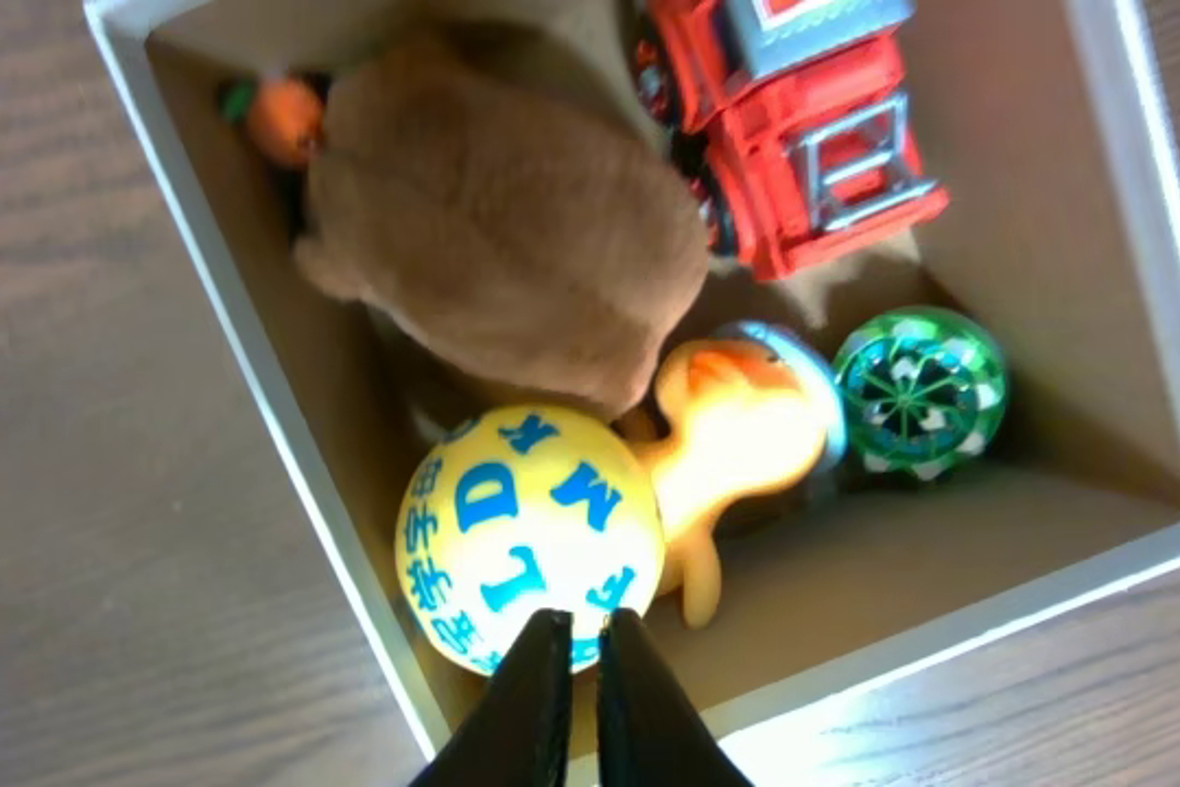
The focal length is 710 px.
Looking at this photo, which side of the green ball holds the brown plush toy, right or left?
left
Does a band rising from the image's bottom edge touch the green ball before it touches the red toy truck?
yes
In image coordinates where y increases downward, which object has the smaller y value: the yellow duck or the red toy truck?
the red toy truck
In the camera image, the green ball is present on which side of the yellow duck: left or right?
right
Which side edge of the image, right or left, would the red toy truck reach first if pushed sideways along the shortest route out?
right
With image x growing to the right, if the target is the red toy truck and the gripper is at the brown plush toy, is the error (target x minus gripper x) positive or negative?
positive
